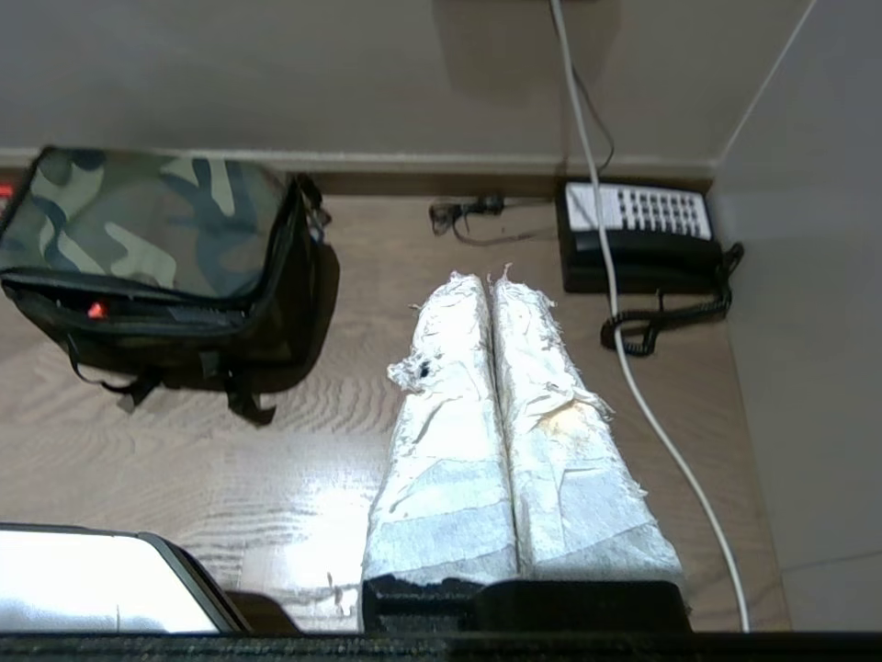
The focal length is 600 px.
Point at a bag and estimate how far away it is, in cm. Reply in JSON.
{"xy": [153, 251], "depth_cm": 64.5}
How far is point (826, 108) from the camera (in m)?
0.598
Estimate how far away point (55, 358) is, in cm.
78.1
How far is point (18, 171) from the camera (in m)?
0.863
